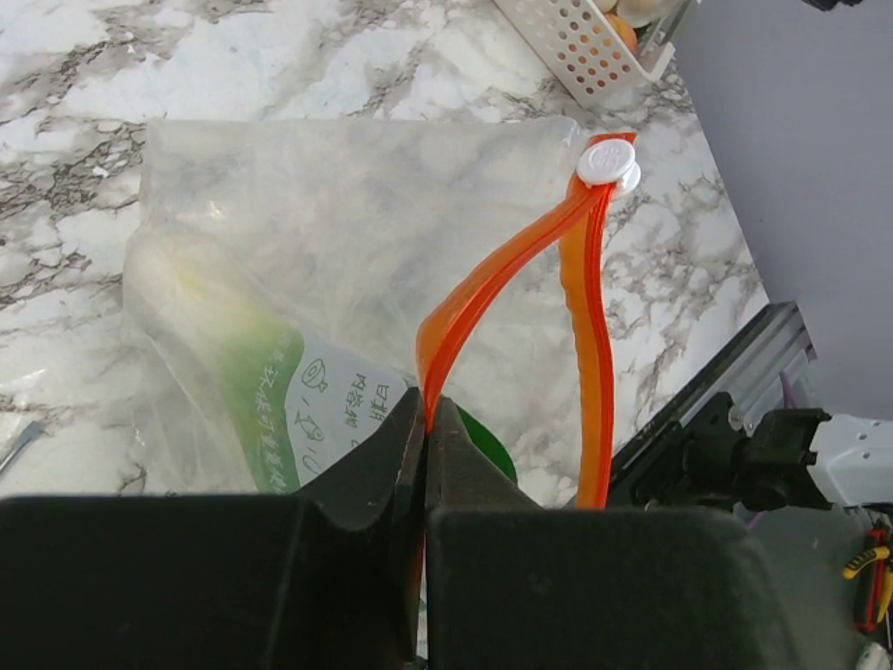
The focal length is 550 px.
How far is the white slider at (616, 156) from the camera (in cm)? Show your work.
Real span ≈ 1.2 cm
Opposite edges: (602, 184), (625, 141)
Span in pixels = sqrt((625 - 602)^2 + (184 - 141)^2) = 49 px
Depth = focal length * real span / span in pixels = 550 * 1.2 / 49 = 13.5 cm
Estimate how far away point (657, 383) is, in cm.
59.2
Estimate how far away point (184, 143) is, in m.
0.36
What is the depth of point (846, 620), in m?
0.74
